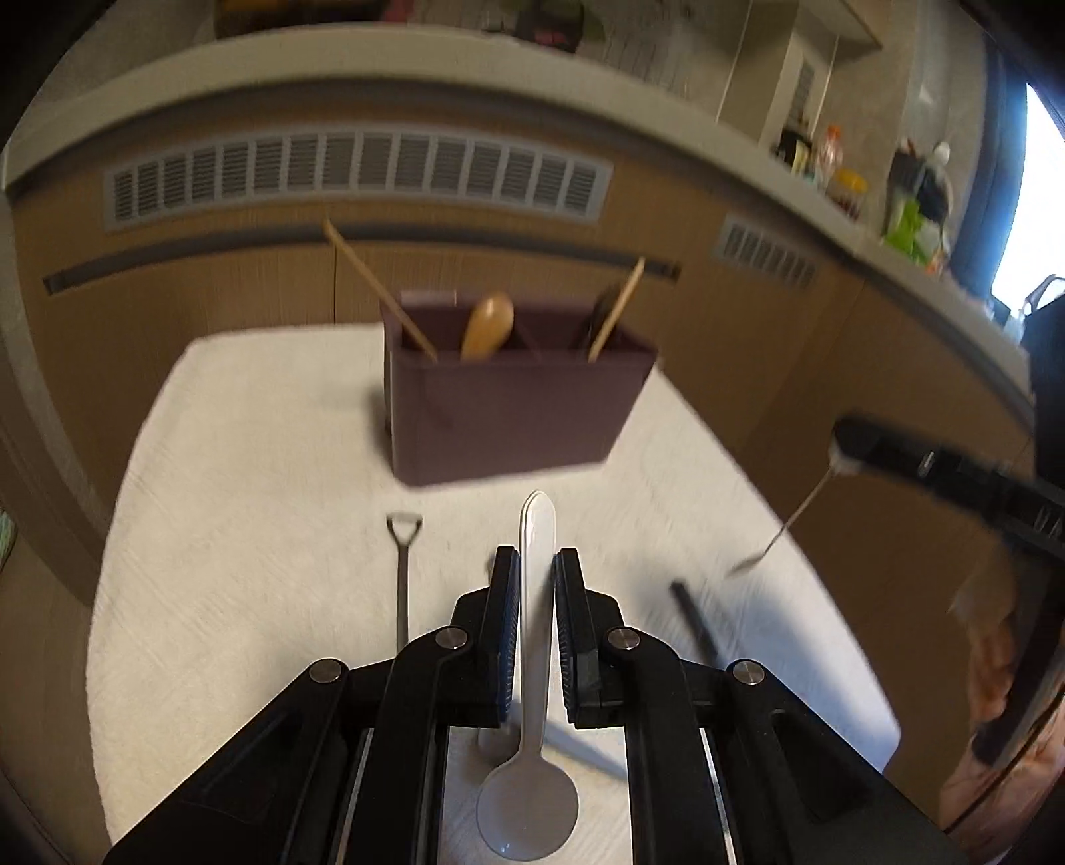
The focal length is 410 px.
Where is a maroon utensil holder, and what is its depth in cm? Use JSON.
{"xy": [534, 406], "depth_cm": 25.9}
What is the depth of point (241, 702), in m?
0.14
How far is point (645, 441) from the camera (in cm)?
37.8
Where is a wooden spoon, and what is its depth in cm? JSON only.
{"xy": [490, 325], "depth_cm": 27.2}
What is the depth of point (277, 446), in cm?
26.3
